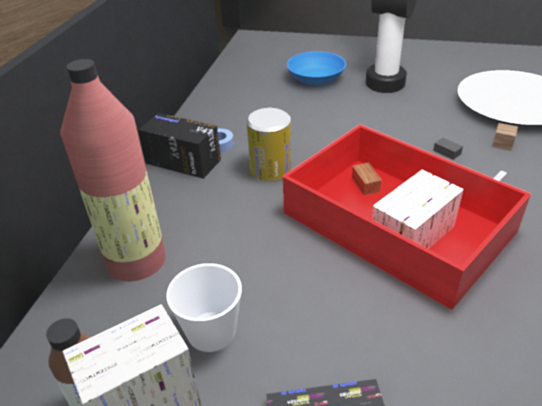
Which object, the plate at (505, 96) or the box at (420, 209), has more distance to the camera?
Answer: plate
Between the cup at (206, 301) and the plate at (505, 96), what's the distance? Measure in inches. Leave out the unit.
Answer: 31.8
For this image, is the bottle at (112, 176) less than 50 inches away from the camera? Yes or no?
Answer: yes
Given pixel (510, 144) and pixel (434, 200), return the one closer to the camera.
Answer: pixel (434, 200)
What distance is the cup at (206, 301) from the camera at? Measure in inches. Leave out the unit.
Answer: 27.1
